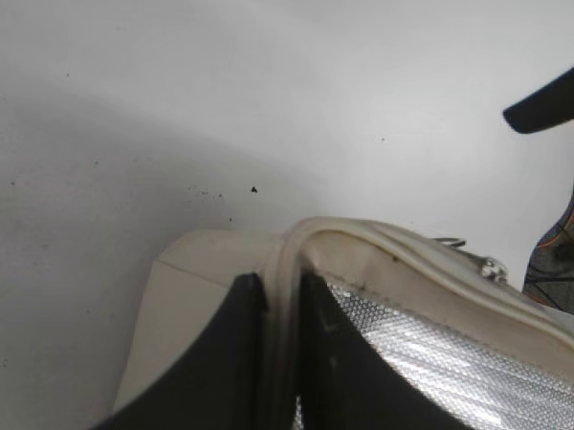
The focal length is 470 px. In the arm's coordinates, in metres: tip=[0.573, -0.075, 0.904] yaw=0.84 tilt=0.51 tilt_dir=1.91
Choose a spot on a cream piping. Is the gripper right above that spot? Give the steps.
Cream piping: pixel (285, 291)
Where the gripper would land: (278, 323)
Offset right in the picture: about -0.002 m
Offset up in the picture: about 0.009 m
Picture right, in the arm's axes = (cos(yaw), sin(yaw)) = (cos(0.84), sin(0.84)) = (0.667, 0.745)
Picture up, in the arm's axes = (-sin(yaw), cos(yaw)) = (-0.745, 0.667)
Move = offset right * picture right + offset up * picture up = -0.002 * (0.667, 0.745) + 0.009 * (-0.745, 0.667) = (-0.008, 0.005) m
New position = tip + move = (0.573, -0.075) + (-0.008, 0.005) = (0.565, -0.070) m
Length of the move = sqrt((-0.008)^2 + 0.005^2) = 0.009 m
Lined up (within 0.02 m)? 0.009 < 0.02, so yes
